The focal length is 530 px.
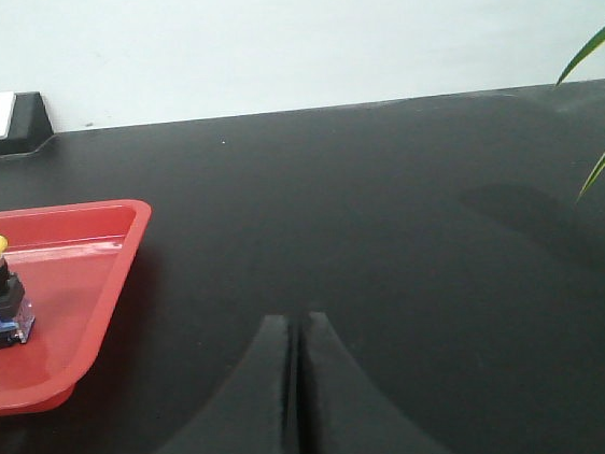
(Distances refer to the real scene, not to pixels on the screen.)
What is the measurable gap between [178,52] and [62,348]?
559mm

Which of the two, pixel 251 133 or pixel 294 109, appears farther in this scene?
pixel 294 109

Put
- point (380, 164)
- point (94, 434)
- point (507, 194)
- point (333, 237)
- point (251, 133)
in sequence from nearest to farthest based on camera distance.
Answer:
point (94, 434) < point (333, 237) < point (507, 194) < point (380, 164) < point (251, 133)

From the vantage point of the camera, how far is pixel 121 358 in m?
0.373

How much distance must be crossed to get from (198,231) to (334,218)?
0.444 ft

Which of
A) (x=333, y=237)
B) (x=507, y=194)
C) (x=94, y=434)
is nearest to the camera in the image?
(x=94, y=434)

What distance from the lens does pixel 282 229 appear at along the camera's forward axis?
20.40 inches

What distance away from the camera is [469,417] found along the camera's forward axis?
0.310 m

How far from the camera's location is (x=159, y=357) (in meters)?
0.371

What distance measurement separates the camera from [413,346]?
14.28 inches

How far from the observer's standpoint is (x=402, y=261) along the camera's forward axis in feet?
1.491

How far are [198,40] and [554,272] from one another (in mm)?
615

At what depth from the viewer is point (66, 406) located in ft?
1.110

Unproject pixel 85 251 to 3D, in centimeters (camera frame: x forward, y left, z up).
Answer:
(50.7, 20.7, -2.3)

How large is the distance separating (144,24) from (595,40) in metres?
0.608

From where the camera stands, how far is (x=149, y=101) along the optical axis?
0.849 metres

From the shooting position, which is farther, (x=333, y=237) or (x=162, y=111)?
(x=162, y=111)

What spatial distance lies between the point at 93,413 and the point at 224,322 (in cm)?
10.8

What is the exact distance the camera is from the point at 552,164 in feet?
1.994

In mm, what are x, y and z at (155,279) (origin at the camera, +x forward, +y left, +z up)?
(458, 127, -45)

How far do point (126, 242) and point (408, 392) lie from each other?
10.40 inches

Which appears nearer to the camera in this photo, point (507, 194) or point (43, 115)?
point (507, 194)

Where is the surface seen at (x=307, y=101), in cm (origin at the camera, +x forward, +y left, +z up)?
(86.8, -0.8, 20.5)
